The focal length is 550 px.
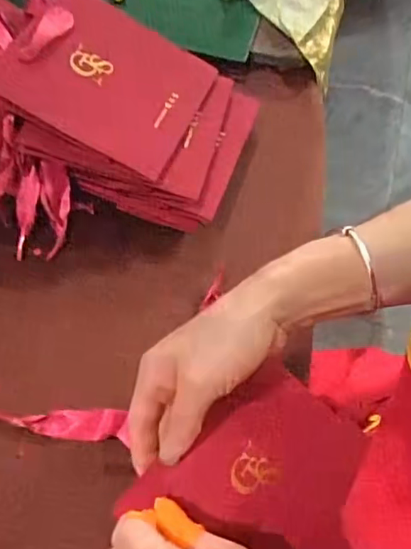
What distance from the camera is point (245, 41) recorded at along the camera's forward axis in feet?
1.891

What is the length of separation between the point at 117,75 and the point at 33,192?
0.114m

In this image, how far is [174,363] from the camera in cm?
30.0

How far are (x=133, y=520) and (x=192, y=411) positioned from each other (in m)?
0.061

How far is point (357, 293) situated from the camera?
32.0cm

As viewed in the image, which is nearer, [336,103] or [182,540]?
[182,540]

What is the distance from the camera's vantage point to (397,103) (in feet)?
4.153

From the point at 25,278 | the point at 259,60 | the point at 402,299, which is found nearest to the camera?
the point at 402,299

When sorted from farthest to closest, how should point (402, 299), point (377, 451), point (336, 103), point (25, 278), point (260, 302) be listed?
point (336, 103)
point (25, 278)
point (402, 299)
point (260, 302)
point (377, 451)

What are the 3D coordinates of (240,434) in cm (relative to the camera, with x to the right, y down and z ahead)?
(2.1, 9.7, 33.0)

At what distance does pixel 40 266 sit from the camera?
422mm

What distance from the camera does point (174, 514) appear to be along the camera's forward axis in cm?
28.7

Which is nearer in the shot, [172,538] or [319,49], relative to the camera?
[172,538]

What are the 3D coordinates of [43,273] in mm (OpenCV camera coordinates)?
(-122, 0, 421)

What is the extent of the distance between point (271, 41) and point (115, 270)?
302 millimetres

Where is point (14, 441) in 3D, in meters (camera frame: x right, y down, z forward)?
(-0.123, 0.108, 0.357)

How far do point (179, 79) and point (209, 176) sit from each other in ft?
0.280

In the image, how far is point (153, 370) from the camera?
0.307m

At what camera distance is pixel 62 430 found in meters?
0.355

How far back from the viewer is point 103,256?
0.434m

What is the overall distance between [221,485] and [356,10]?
140.2cm

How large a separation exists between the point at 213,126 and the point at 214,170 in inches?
1.67

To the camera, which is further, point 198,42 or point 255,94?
point 198,42
